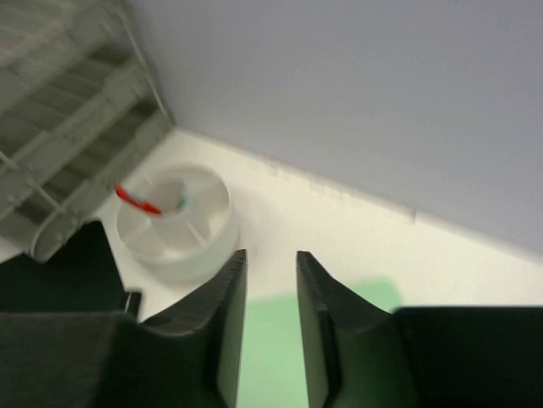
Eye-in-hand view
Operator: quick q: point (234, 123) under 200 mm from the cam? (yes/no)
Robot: No.
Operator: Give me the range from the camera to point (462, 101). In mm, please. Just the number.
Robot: 343
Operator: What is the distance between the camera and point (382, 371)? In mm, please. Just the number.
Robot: 42
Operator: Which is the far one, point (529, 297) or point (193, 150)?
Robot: point (193, 150)
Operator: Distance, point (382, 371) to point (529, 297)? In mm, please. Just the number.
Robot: 503
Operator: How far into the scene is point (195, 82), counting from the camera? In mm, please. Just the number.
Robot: 524
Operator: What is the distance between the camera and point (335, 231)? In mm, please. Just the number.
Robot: 495
